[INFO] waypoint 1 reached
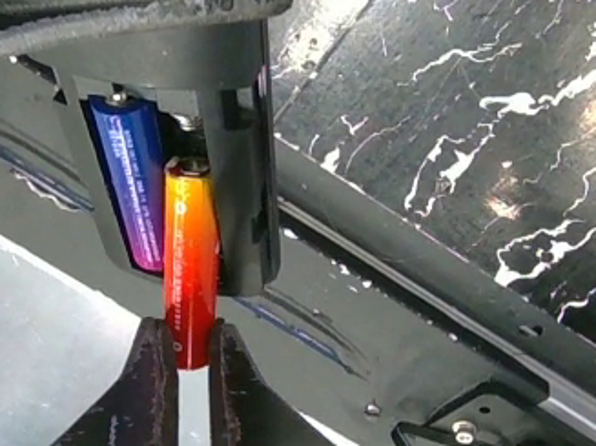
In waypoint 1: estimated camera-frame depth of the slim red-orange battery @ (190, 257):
13 cm.
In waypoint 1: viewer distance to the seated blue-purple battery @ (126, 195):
13 cm.
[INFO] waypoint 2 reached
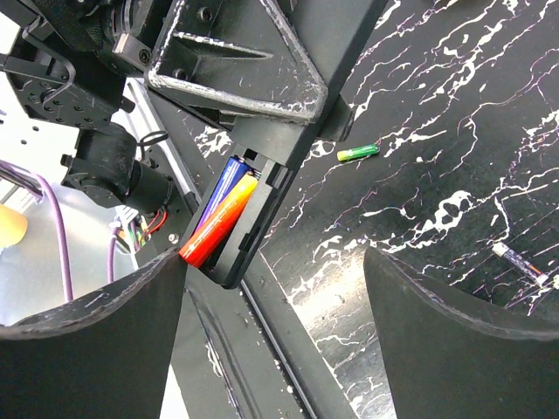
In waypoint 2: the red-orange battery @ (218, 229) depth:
14 cm.
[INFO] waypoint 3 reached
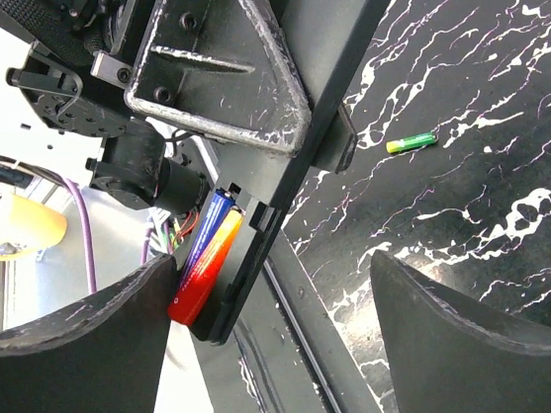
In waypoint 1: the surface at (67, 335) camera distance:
46 cm.
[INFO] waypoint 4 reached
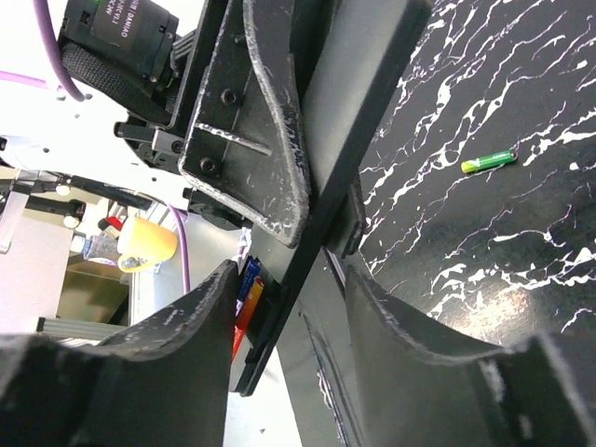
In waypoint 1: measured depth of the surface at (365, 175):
34 cm.
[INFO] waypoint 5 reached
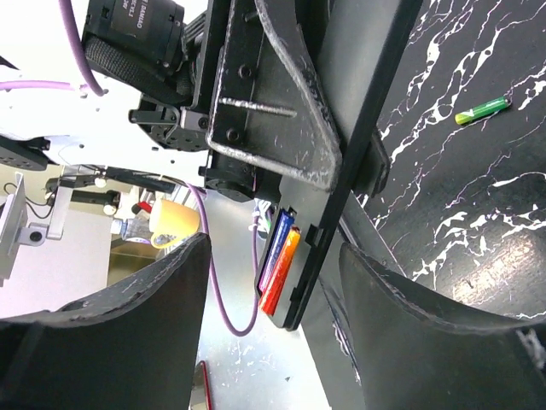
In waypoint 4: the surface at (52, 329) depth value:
198 cm.
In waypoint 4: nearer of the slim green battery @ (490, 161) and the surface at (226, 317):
The surface at (226, 317).
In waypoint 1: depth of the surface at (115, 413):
9 cm.
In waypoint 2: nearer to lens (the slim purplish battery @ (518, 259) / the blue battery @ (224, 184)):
The blue battery.
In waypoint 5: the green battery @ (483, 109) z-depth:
30 cm.
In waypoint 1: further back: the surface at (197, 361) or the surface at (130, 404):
The surface at (197, 361).
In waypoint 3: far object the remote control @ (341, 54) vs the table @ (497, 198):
The table.
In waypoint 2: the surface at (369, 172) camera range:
37 cm.
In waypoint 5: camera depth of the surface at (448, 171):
33 cm.
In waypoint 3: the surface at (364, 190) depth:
38 cm.
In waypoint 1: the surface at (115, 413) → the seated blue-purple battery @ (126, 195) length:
5 cm.
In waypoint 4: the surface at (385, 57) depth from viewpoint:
10 cm.
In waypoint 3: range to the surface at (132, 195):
42 cm.
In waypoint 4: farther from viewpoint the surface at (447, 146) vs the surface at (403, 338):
The surface at (447, 146).
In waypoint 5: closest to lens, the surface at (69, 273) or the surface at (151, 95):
The surface at (151, 95).
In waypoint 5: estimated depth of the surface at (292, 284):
14 cm.
